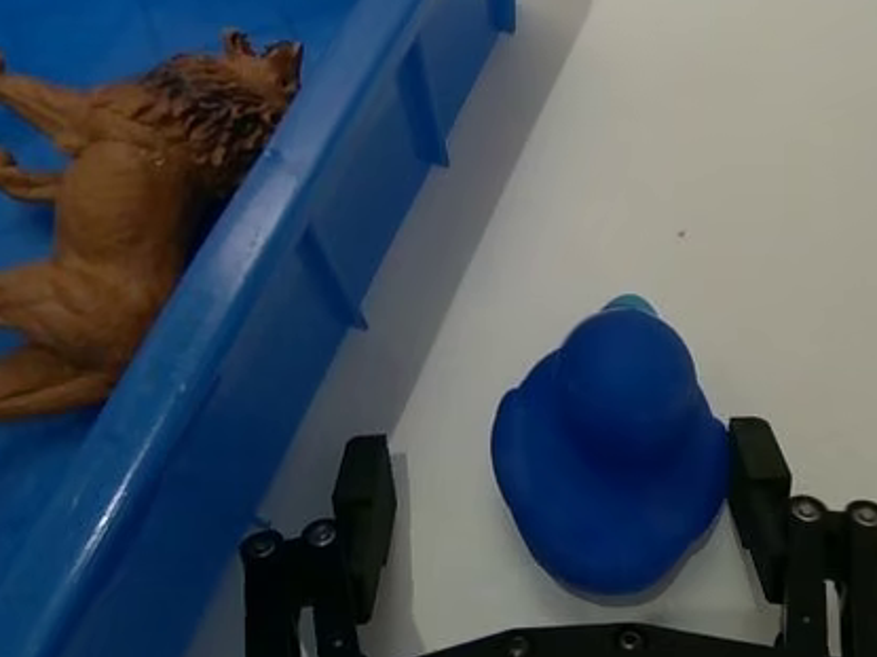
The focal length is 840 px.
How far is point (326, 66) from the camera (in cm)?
14.1
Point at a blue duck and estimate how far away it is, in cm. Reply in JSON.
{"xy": [616, 404], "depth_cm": 14.9}
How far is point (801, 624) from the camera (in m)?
0.14
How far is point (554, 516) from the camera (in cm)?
15.9
